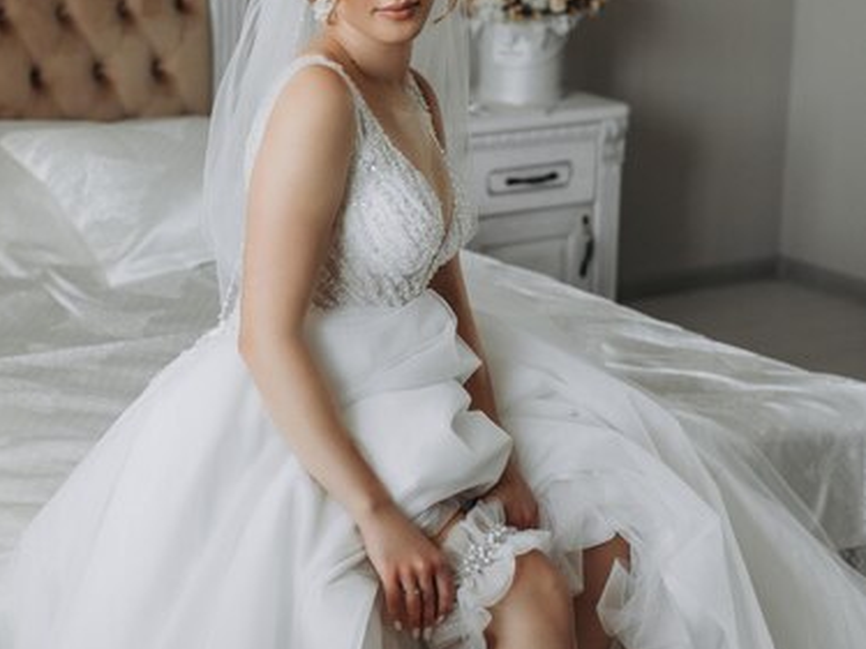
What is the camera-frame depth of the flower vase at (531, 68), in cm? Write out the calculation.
Opposite edges: (475, 62), (564, 62)
Actual size parallel to the image plane ≈ 23.3 cm
Size in pixels = 564 - 475 = 89 px
Focal length ≈ 1840 px
Depth = focal length * actual size / size in pixels = 1840 * 23.3 / 89 = 481.7 cm
